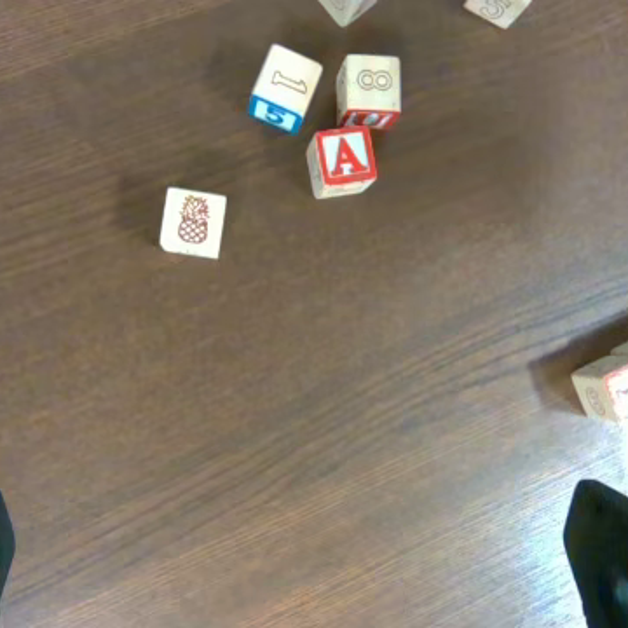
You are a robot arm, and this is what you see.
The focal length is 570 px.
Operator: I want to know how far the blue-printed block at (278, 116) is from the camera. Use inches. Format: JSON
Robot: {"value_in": 12}
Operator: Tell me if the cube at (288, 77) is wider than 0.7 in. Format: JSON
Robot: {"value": true}
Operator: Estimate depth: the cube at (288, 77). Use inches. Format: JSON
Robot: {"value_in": 12}
